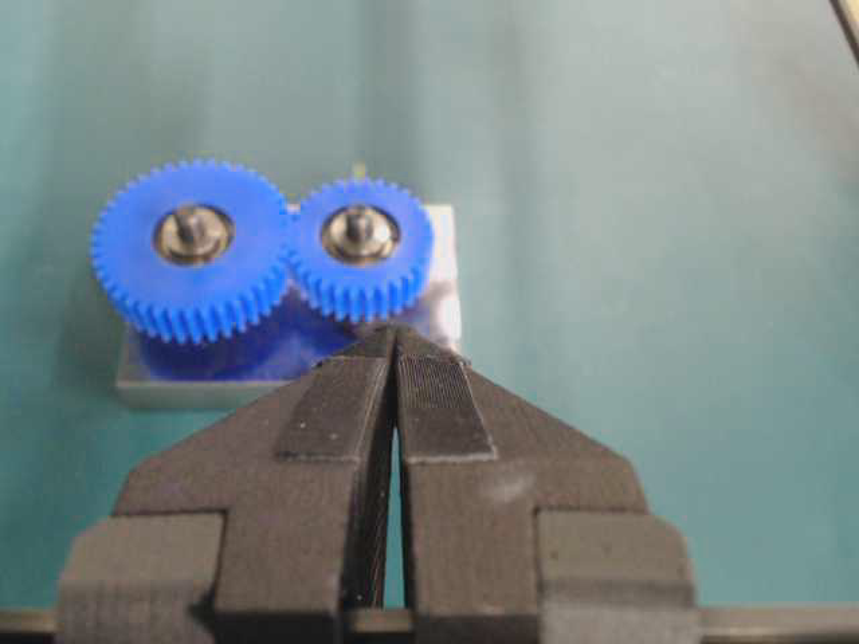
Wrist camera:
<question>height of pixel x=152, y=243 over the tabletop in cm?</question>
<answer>6.5 centimeters</answer>
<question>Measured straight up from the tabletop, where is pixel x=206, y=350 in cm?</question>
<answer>2.2 centimeters</answer>
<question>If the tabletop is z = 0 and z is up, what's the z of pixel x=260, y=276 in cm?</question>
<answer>6.5 centimeters</answer>
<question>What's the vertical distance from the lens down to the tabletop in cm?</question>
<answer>35.2 centimeters</answer>
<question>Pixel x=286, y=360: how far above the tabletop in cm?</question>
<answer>2.0 centimeters</answer>
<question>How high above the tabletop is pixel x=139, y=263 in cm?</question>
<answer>6.6 centimeters</answer>
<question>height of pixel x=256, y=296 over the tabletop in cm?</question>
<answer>5.9 centimeters</answer>
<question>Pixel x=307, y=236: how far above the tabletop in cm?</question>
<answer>6.7 centimeters</answer>
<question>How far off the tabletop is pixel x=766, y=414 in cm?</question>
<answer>0.0 centimeters</answer>
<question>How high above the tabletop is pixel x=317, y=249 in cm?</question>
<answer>6.7 centimeters</answer>
